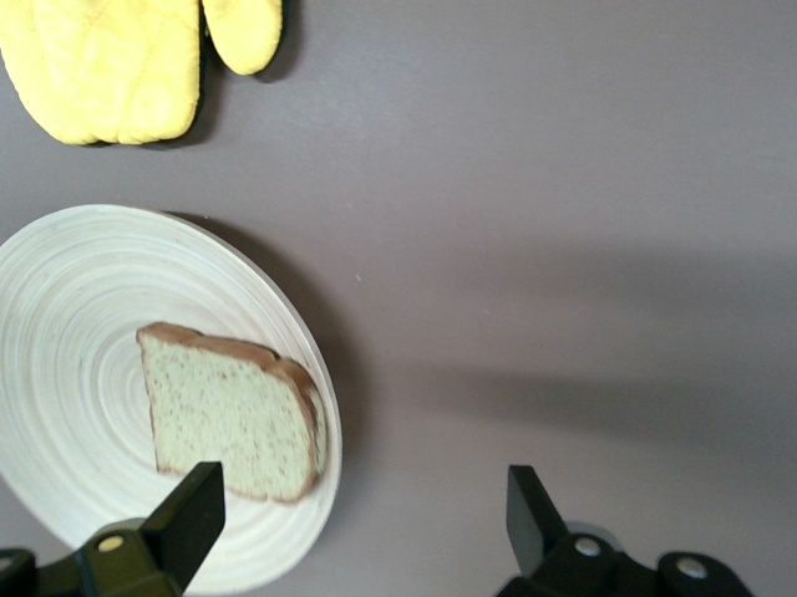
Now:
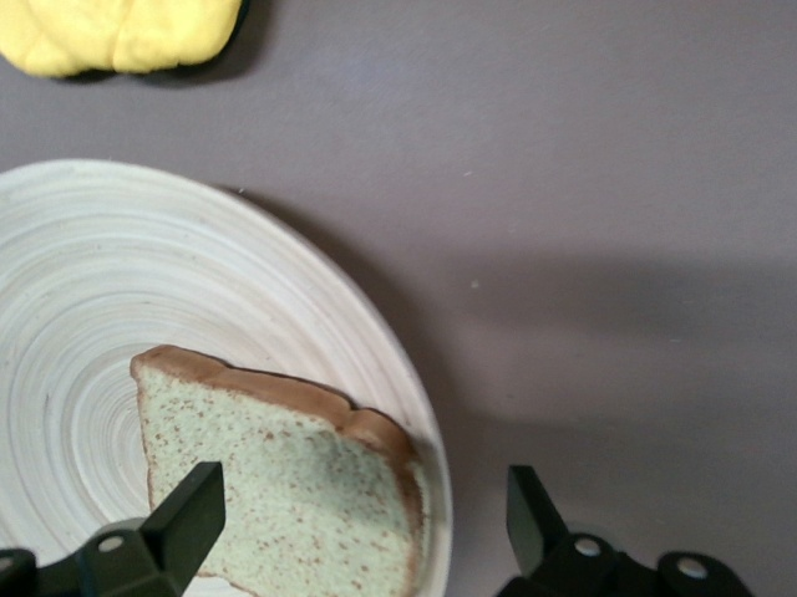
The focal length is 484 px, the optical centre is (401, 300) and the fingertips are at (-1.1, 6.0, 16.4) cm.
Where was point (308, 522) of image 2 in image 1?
[250, 432]
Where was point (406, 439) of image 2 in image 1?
[308, 376]
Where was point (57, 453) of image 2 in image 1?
[89, 398]
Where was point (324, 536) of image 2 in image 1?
[260, 440]
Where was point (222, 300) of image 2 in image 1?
[193, 290]
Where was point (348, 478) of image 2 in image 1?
[271, 400]
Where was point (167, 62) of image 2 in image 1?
[153, 139]
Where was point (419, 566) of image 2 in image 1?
[317, 456]
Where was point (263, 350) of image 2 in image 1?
[221, 322]
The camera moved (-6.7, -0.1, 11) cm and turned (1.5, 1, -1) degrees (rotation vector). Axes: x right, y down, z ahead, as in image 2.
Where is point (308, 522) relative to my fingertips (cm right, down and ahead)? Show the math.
Same point in image 1: (250, 432)
Lens distortion: small
With the camera's turn undone = (250, 432) rotated by (-1.5, -1, 1) degrees = (237, 444)
Parallax in y = 444 - 522 = -78 px
Pixels from centre = 444 - 300 = 144 px
Depth = (focal length * move down - pixels from centre * move ahead) / parallax = (484 * (-0.1) - 144 * 11) / (-78) = (-48.4 - 1584) / (-78) = -1632.4 / (-78) = 20.9 cm
Right of the camera = (x - centre x) * depth / focal length = (308 - 401) * 20.9 / 484 = -4.0 cm
Down from the camera = (y - centre y) * depth / focal length = (522 - 300) * 20.9 / 484 = 9.6 cm
From the fingertips = (right, down, depth) - fingertips = (-4.0, 9.6, 20.9) - (-1.1, 6.0, 16.4) = (-2.9, 3.6, 4.5) cm
Between the fingers? no
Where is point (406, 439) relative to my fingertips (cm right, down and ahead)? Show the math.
Same point in image 1: (308, 376)
Lens distortion: small
With the camera's turn undone = (308, 376) rotated by (-1.5, -1, 1) degrees = (297, 388)
Parallax in x = 297 - 406 = -109 px
Pixels from centre = 297 - 401 = -104 px
Depth = (focal length * move right - pixels from centre * move ahead) / parallax = (484 * (-6.7) - (-104) * 11) / (-109) = (-3242.8 - (-1144)) / (-109) = -2098.8 / (-109) = 19.3 cm
Right of the camera = (x - centre x) * depth / focal length = (406 - 401) * 19.3 / 484 = 0.2 cm
Down from the camera = (y - centre y) * depth / focal length = (439 - 300) * 19.3 / 484 = 5.5 cm
From the fingertips = (right, down, depth) - fingertips = (0.2, 5.5, 19.3) - (-1.1, 6.0, 16.4) = (1.3, -0.5, 2.9) cm
Between the fingers? no
